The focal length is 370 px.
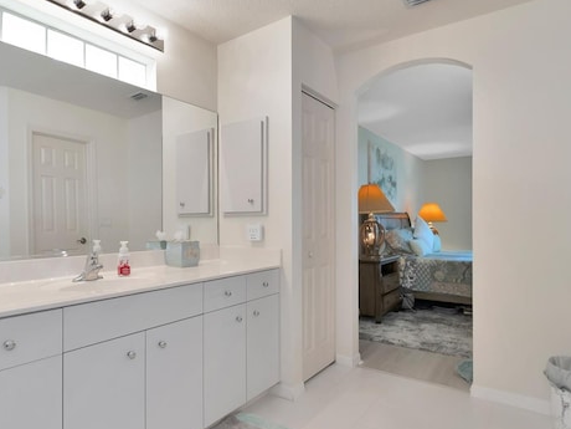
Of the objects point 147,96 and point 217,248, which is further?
point 217,248

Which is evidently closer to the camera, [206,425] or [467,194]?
[206,425]

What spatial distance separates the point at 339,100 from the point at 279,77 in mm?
763

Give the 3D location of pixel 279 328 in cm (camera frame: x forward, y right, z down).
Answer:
(240, -5, 75)

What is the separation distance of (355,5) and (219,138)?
3.99 feet

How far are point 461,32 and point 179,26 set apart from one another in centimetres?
190

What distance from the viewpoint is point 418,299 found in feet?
16.1

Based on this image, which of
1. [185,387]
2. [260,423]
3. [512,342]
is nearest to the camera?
[185,387]

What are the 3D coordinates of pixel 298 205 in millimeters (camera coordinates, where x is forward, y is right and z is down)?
(2429, 74, -56)

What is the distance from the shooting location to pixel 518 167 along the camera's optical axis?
7.94ft

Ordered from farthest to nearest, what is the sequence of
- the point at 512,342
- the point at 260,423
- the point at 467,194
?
the point at 467,194, the point at 512,342, the point at 260,423

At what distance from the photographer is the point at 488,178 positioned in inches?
98.5

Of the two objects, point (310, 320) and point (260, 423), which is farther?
point (310, 320)

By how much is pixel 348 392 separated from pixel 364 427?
419 millimetres

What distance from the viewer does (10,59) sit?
5.30 ft

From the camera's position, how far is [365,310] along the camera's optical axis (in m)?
4.14

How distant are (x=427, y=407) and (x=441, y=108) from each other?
3567 millimetres

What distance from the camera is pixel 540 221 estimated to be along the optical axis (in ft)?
7.75

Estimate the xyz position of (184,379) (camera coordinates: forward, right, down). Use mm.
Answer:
(1679, -482, 779)

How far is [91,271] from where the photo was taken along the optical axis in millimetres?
1712

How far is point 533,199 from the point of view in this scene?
238 cm

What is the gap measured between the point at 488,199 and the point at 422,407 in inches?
53.9

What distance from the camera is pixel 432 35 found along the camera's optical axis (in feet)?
8.80
